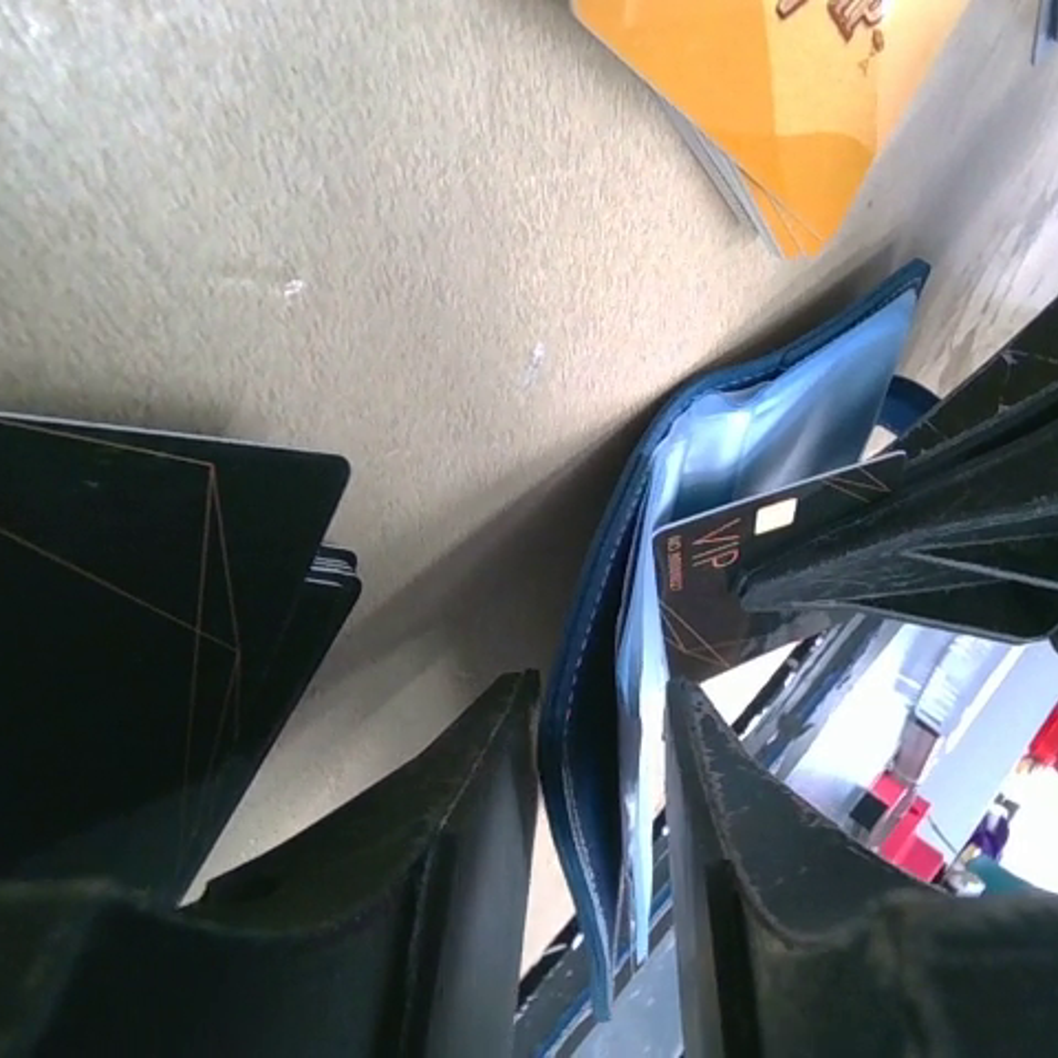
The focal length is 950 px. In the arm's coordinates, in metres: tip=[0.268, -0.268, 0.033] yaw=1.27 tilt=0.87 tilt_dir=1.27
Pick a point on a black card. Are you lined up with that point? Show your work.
Black card: at (715, 633)
Where the gripper would land if it went straight down: (481, 605)
Gap right in the image ≈ 0.054 m
Gap up in the image ≈ -0.051 m
Image right, in the arm's axes = (cos(yaw), sin(yaw)) = (cos(1.27), sin(1.27)) = (0.296, 0.955)
Image up, in the arm's axes = (-sin(yaw), cos(yaw)) = (-0.955, 0.296)
Move = gap right * image right + gap up * image up = 0.054 * (0.296, 0.955) + (-0.051) * (-0.955, 0.296) = (0.065, 0.036) m
Goal = tip + move = (0.268, -0.268) + (0.065, 0.036) = (0.333, -0.232) m
Distance to move = sqrt(0.065^2 + 0.036^2) = 0.074 m
Lined up (within 0.02 m)? 0.074 >= 0.02, so no
